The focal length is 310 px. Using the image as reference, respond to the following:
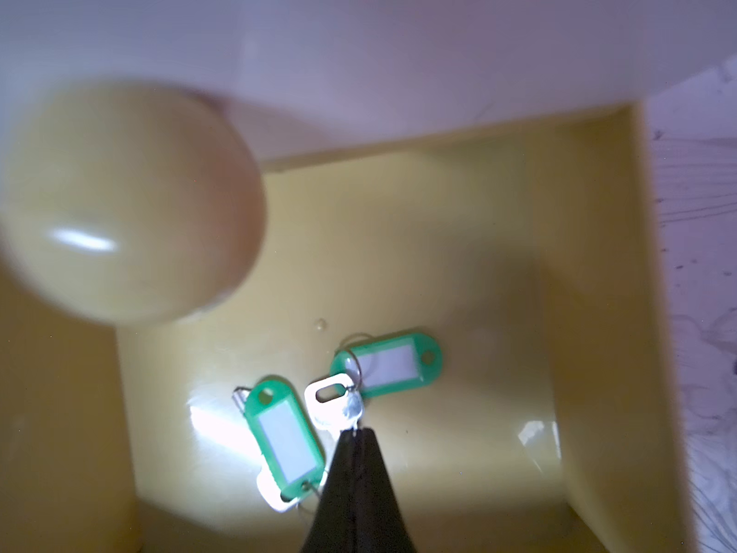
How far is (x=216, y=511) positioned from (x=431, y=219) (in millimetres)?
151

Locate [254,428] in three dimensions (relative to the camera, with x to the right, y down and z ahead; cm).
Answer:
(-4.9, 6.1, 13.2)

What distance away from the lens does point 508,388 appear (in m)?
0.137

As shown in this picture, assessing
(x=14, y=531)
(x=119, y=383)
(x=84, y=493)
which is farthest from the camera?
(x=119, y=383)

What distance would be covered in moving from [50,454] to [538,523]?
188 millimetres

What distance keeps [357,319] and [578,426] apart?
9.6 centimetres

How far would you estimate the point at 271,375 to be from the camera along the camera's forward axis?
0.134m

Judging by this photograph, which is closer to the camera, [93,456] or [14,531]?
[14,531]

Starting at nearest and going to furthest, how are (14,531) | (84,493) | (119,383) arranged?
(14,531), (84,493), (119,383)

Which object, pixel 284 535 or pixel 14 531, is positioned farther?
pixel 284 535

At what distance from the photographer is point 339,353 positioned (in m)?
0.134

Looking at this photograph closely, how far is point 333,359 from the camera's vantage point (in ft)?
0.438

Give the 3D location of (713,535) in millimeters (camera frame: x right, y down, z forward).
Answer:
(145, 102, 138)

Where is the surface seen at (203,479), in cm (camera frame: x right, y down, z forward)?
(-7.3, 8.3, 13.4)

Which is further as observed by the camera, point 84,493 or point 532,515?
point 532,515

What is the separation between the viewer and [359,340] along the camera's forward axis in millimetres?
134

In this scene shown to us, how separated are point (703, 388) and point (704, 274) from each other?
45 mm

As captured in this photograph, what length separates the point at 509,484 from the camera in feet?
0.451

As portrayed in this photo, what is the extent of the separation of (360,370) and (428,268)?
50 millimetres

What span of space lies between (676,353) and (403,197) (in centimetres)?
13.3

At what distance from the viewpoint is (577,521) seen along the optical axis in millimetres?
136

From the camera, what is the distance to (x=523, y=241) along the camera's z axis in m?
0.135

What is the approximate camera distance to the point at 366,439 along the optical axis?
8.4 centimetres
